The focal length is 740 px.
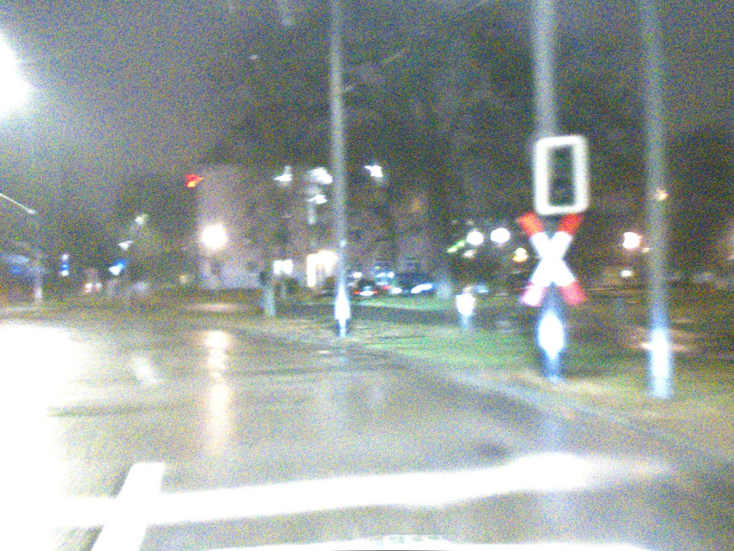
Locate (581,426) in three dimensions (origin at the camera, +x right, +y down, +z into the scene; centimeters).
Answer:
(217, 145, 744)

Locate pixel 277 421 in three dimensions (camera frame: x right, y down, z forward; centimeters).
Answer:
(-94, 147, 785)

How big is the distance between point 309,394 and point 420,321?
11840mm

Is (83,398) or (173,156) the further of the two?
(173,156)

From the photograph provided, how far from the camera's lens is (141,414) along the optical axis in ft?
27.8

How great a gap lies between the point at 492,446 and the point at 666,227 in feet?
11.4

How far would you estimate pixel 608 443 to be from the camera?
6665 mm

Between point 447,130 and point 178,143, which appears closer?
point 178,143

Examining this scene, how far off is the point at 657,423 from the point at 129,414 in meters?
5.60

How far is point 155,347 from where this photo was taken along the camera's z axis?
16058mm

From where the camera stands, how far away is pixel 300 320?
2404 centimetres

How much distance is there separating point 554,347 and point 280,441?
9201 mm

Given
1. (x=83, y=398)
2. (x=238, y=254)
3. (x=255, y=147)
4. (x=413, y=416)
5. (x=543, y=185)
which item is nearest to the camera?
(x=413, y=416)

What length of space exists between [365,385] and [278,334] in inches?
366

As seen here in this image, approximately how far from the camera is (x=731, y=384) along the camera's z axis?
919 centimetres

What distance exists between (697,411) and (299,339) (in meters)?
11.7

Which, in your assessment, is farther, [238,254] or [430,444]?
[238,254]

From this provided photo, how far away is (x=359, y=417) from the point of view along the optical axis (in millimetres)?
8093

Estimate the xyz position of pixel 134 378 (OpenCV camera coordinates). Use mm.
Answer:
(-3506, 1469, 11267)

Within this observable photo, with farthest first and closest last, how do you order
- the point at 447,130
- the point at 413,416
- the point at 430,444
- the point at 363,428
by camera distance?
the point at 447,130 → the point at 413,416 → the point at 363,428 → the point at 430,444

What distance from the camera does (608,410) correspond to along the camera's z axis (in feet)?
24.8

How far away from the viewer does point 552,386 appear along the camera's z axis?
967cm

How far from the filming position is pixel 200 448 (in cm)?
687
